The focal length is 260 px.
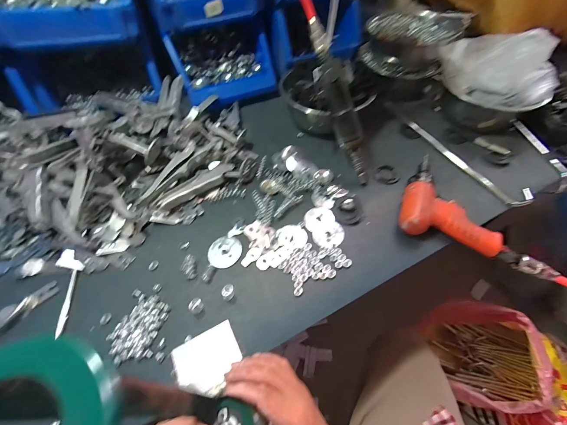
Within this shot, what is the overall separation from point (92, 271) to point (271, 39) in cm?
57.9

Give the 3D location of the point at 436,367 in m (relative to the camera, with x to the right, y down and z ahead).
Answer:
(0.299, 0.304, 0.512)

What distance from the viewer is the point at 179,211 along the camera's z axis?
16.65 inches

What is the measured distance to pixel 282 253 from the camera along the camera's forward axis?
0.382 meters

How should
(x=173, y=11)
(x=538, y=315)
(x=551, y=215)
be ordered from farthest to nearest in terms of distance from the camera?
(x=538, y=315), (x=551, y=215), (x=173, y=11)

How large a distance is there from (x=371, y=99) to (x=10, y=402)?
0.659 m

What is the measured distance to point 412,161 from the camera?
468 millimetres

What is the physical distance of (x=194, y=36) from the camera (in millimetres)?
597

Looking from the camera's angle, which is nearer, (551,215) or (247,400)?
(247,400)

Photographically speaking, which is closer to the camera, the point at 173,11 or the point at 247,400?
the point at 247,400

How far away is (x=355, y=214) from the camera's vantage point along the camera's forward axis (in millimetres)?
418

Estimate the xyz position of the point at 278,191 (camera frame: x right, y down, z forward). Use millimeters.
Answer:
(-9, -36, 444)

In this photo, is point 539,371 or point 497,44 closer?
point 497,44

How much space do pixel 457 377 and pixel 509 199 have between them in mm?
562

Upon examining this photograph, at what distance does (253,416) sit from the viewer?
251 mm

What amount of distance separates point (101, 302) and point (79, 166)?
0.626 feet

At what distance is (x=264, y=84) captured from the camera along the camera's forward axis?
57.8 centimetres

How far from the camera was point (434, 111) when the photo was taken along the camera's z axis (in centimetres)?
58.5

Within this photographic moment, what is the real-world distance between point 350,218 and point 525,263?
24.4cm

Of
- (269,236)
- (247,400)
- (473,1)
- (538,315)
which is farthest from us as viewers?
(538,315)

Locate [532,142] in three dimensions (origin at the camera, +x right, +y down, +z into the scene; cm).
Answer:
(49.4, -13.8, 51.8)

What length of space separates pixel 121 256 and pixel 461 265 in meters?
1.038

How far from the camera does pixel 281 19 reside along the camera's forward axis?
1.787ft
